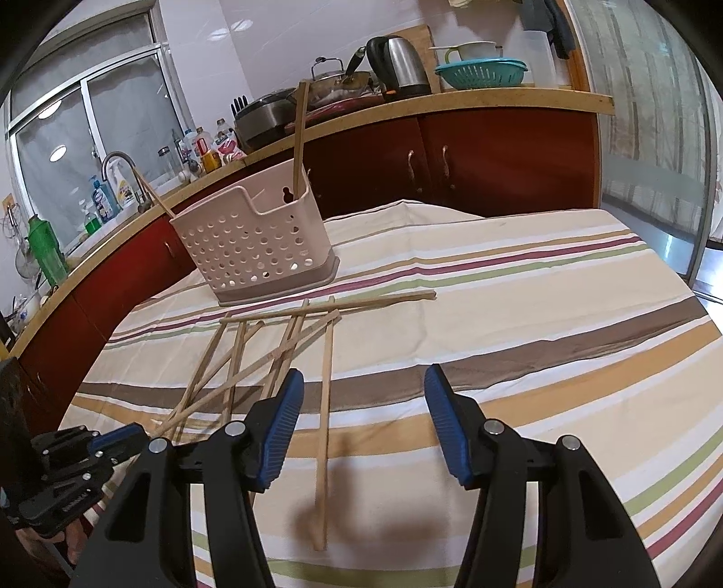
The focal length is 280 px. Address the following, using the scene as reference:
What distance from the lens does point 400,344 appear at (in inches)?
8.66

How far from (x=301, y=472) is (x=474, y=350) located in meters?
0.150

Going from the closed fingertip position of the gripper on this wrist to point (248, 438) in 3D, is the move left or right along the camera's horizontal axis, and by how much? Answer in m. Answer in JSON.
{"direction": "left", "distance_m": 0.037}

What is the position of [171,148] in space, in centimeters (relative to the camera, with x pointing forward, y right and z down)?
(106.0, -104.7, -84.8)

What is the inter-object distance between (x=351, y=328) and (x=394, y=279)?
2.94 inches

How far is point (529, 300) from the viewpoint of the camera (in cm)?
21.4

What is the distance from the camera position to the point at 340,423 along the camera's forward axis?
0.589ft

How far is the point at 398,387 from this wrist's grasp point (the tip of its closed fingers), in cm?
6.8

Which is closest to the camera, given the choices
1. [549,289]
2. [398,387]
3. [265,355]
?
[398,387]

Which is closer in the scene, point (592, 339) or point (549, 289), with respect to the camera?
point (592, 339)

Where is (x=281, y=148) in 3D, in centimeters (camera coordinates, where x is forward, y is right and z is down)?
(75.4, -26.3, -49.3)

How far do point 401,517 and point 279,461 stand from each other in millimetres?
92

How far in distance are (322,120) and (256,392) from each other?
84.6cm

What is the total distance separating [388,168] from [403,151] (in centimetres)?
6.4

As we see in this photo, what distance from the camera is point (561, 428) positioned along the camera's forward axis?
0.125 m

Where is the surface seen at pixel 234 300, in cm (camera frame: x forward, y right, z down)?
(35.3, -17.8, -0.6)

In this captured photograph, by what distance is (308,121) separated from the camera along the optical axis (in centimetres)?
75.2

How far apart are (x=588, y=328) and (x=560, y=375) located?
0.189 feet

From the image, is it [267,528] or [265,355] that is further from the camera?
[265,355]

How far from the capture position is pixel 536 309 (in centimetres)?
20.4

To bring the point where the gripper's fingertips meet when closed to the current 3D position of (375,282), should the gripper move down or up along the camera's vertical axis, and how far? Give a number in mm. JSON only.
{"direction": "up", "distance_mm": 60}

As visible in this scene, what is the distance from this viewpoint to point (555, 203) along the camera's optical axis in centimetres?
44.5

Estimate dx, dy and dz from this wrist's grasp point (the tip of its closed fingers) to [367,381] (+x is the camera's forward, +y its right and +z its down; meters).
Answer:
(0.072, 0.001, 0.021)

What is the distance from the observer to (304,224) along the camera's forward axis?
0.930 ft

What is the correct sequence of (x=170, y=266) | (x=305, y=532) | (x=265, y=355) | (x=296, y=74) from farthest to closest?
1. (x=296, y=74)
2. (x=170, y=266)
3. (x=265, y=355)
4. (x=305, y=532)

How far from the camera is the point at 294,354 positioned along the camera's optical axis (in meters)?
0.246
